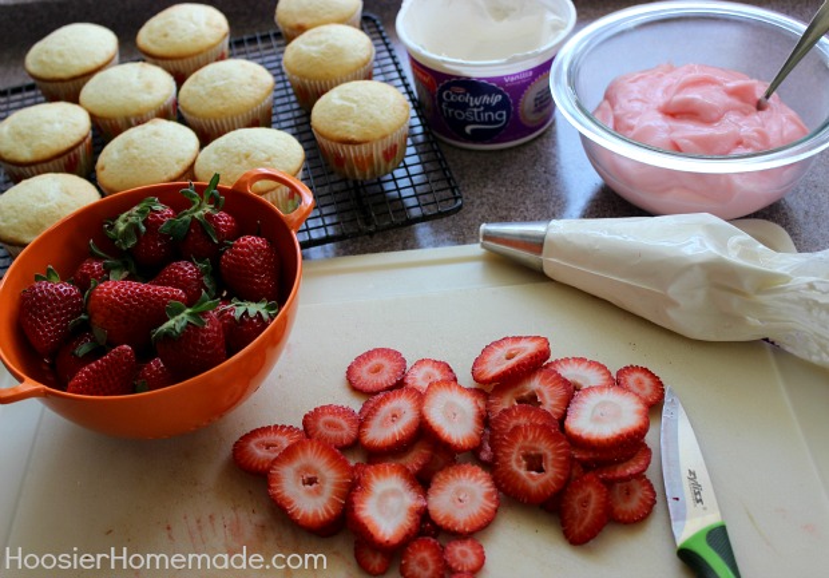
The golden cupcake top at [360, 111] and the white paper cupcake liner at [365, 155] sit about 3 cm from each other.
The cupcake at [253, 157] and the fresh strawberry at [129, 311] sit about 19 cm from each other.
The colander handle at [289, 183] and the spot at [274, 229] sit about 3 cm from each other.
The spot at [381, 329] and the spot at [548, 297] sit about 11 cm from each other.
From where the picture was taken, the cupcake at [253, 157] is about 78 cm away.
